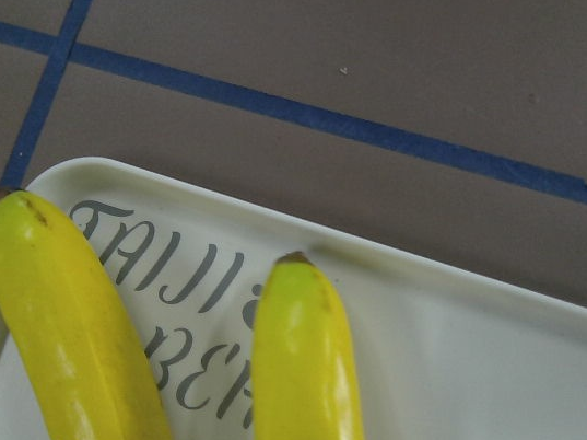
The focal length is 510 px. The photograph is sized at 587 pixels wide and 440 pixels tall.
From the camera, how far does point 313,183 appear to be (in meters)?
0.214

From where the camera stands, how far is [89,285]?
18.3cm

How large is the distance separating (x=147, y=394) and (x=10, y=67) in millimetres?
164

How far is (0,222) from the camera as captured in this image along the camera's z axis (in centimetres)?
18.5

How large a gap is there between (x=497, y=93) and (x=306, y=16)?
89 millimetres

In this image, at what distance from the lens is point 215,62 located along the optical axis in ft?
0.746

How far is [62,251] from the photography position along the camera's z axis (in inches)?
7.20

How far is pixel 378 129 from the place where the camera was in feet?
0.708

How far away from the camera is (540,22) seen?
21.7 cm

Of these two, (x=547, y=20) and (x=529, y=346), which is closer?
(x=529, y=346)

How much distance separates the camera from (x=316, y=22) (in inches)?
8.91

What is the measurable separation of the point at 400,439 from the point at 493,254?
81mm

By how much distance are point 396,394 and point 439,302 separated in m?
0.040

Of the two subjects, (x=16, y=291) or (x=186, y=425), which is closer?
(x=16, y=291)

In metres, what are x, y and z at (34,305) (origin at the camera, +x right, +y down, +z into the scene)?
(-0.089, 0.030, 0.175)

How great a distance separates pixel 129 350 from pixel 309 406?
72mm

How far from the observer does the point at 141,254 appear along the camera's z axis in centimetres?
21.4

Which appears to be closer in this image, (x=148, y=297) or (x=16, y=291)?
(x=16, y=291)

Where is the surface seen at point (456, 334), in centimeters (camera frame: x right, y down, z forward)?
(6.3, 4.5, 19.7)

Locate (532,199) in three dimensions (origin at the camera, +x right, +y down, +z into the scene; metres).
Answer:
(0.096, -0.008, 0.205)

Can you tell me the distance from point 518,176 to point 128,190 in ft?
0.532
